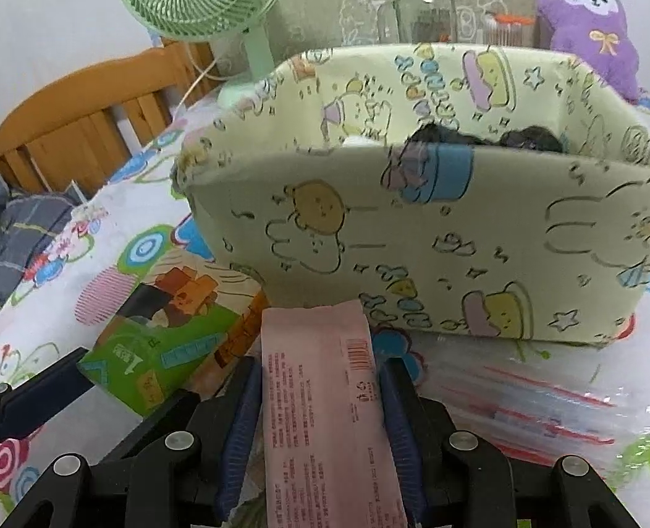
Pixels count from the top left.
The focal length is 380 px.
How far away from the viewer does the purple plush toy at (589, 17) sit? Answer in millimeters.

315mm.

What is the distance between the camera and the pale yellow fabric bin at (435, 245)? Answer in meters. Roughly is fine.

0.13m.

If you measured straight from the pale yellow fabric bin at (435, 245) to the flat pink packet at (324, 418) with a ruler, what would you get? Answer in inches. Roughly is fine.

3in.

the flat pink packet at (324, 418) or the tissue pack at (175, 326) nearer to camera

The flat pink packet.

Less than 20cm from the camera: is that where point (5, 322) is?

No.

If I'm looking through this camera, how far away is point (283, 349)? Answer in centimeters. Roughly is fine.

12cm.

